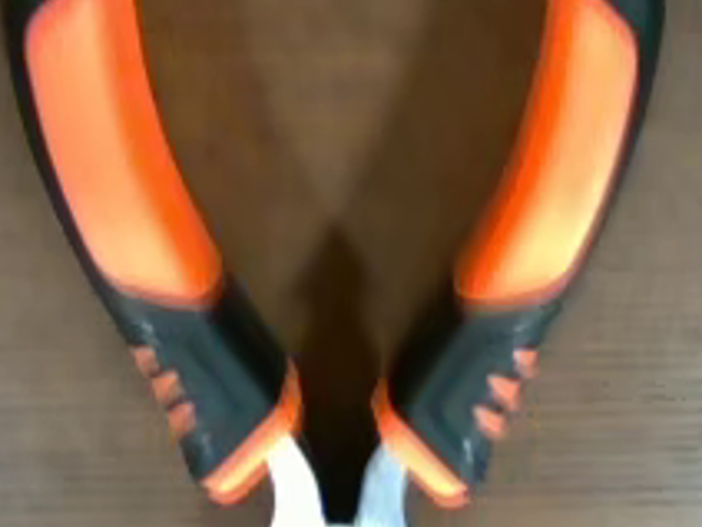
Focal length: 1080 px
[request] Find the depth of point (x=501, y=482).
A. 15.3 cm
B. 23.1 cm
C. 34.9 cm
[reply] A
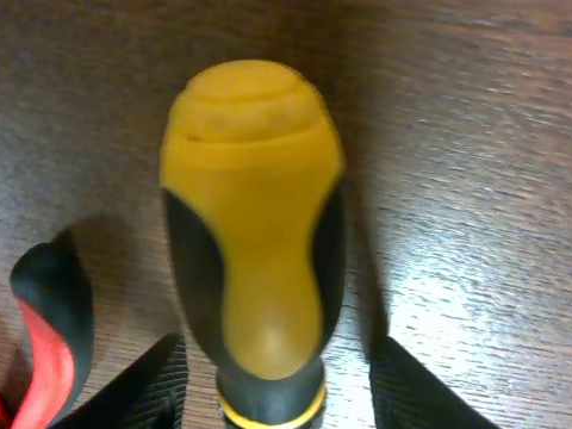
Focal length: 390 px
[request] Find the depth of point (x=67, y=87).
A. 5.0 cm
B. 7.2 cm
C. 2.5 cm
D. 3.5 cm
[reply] B
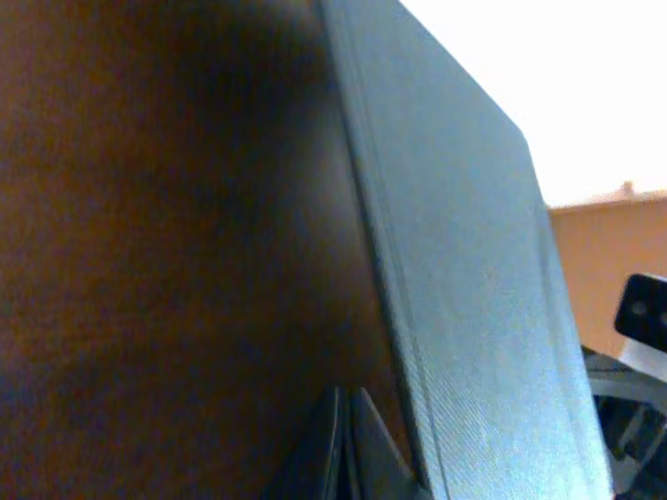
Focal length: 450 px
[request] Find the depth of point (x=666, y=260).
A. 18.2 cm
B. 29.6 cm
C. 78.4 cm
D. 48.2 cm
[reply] C
